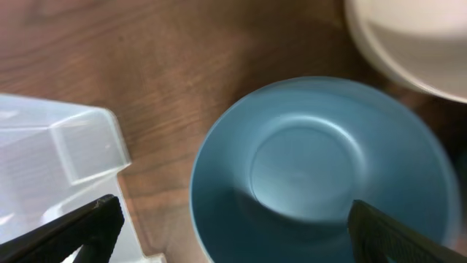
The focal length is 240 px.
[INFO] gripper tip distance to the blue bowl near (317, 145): 5.6 in
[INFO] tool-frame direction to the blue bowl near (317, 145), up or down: down
